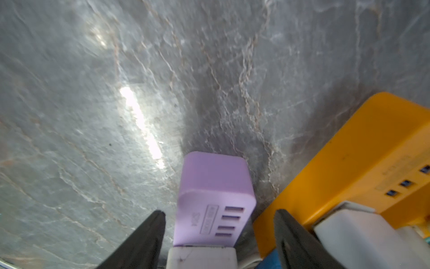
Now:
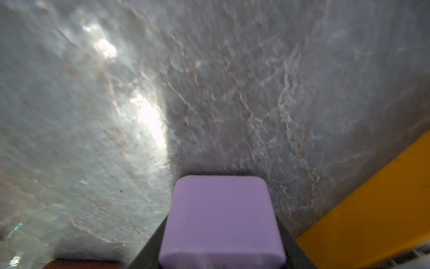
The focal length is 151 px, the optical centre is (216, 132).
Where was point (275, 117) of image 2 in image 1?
[237, 92]
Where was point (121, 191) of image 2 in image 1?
[110, 144]
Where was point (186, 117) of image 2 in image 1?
[171, 82]
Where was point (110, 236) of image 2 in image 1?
[92, 194]
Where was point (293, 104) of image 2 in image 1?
[250, 83]
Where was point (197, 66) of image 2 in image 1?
[182, 43]
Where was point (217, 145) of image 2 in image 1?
[193, 110]
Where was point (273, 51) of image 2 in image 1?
[234, 40]
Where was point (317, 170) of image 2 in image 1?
[271, 145]
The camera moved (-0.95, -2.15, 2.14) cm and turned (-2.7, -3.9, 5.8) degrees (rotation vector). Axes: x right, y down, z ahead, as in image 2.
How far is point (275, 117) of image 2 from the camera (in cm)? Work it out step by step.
In image 1: (237, 92)
Lens distortion: small
Without the rotation = (237, 92) rotated by (2.7, 3.9, -5.8) degrees = (243, 81)
Disparity in y = 81 - 117 = -36 px
Pixels from centre = 81 - 132 = -51 px
Depth = (focal length * move down - pixels from centre * move ahead) / disparity = (151 * (-2.15) - (-51) * 2.14) / (-36) = (-324.65 - (-109.14)) / (-36) = -215.51 / (-36) = 6.0 cm
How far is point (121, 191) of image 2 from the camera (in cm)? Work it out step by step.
In image 1: (110, 144)
Lens distortion: small
Without the rotation = (110, 144) rotated by (2.7, 3.9, -5.8) degrees = (126, 146)
Disparity in y = 146 - 191 = -45 px
Pixels from centre = 146 - 132 = 14 px
Depth = (focal length * move down - pixels from centre * move ahead) / disparity = (151 * (-2.15) - 14 * 2.14) / (-45) = (-324.65 - 29.96) / (-45) = -354.61 / (-45) = 7.9 cm
